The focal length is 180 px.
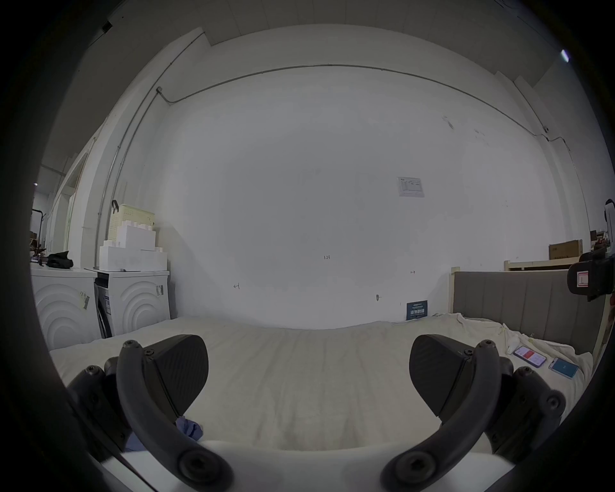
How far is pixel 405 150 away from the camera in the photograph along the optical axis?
1.229m

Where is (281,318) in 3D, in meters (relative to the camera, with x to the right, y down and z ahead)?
(-0.185, 0.492, 1.169)

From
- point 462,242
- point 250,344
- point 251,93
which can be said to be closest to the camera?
point 250,344

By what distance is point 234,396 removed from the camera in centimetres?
38.9

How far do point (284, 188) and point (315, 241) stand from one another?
442mm

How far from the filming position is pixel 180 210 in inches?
52.33

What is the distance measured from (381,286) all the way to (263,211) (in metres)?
0.972

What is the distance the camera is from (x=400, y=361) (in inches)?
22.09

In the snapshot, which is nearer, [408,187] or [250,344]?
[250,344]

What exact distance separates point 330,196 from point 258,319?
3.283 ft

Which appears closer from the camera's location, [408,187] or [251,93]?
[408,187]

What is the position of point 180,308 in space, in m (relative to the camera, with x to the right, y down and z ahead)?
(-1.082, 0.531, 1.238)

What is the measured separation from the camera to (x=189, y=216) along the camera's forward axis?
131.4 cm

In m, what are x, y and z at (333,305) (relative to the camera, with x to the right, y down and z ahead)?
(0.169, 0.393, 1.154)

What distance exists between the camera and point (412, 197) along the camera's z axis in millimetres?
1190

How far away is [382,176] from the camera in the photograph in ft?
4.008

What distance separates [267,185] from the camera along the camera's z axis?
1.277 m

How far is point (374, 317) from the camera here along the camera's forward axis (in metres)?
1.123

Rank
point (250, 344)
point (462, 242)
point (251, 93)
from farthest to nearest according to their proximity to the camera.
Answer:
1. point (251, 93)
2. point (462, 242)
3. point (250, 344)

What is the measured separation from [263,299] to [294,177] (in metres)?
0.896

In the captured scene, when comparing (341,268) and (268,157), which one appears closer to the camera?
(341,268)

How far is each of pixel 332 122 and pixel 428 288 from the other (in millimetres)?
1528

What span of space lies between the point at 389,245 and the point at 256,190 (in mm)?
1033
